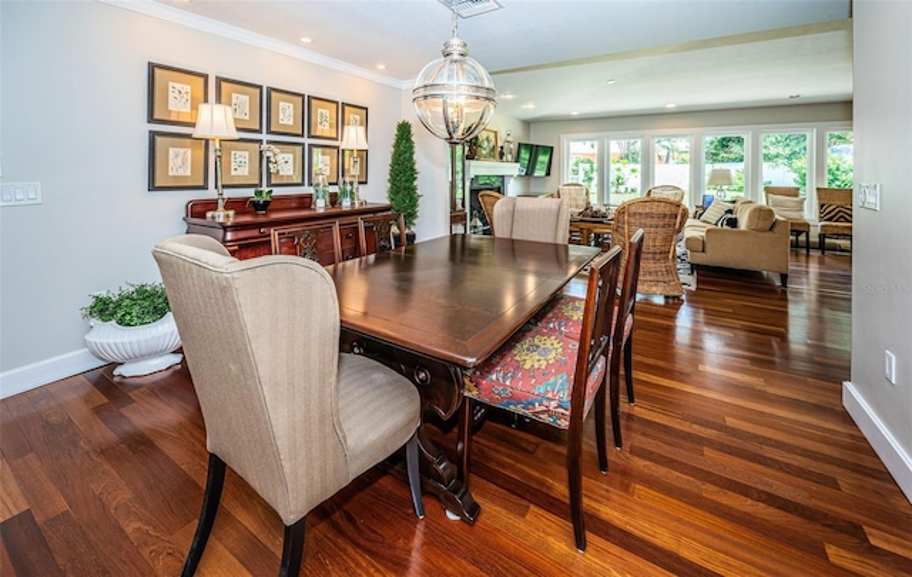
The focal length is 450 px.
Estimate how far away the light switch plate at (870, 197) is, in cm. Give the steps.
Opposite edges: (870, 183), (870, 210)
Real span ≈ 12.0 cm
Span in the image = 210 - 183 = 27 px
Distance = focal length × real span / span in the image = 450 × 12.0 / 27 = 200.0 cm
